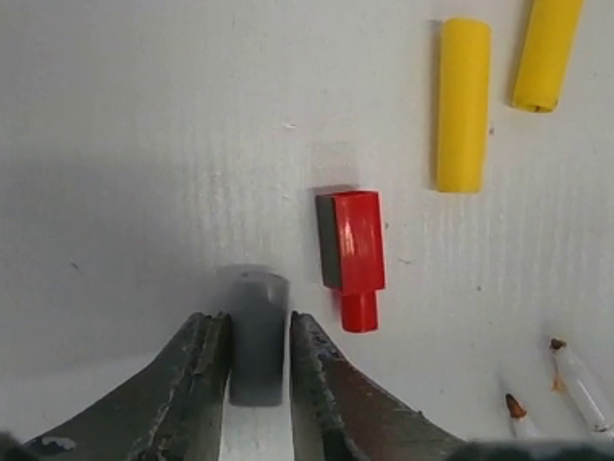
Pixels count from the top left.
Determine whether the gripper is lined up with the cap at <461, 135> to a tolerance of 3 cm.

No.

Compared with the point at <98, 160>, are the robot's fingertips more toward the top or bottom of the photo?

The robot's fingertips are nearer the bottom of the photo than the point at <98, 160>.

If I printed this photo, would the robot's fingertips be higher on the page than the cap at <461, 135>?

No.

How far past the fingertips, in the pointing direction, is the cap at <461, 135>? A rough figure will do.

4 cm along the approach axis.

